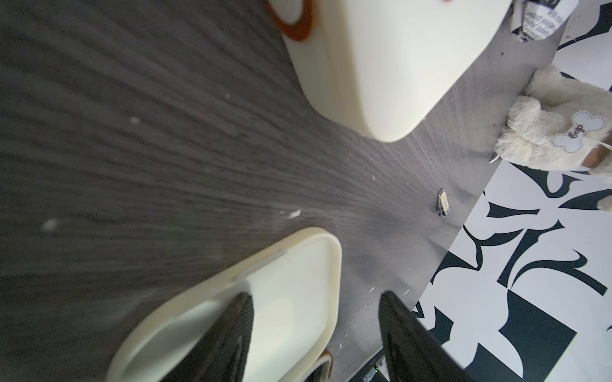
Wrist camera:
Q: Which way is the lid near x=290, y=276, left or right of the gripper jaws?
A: left
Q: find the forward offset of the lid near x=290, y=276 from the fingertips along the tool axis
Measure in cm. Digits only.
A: 1.4
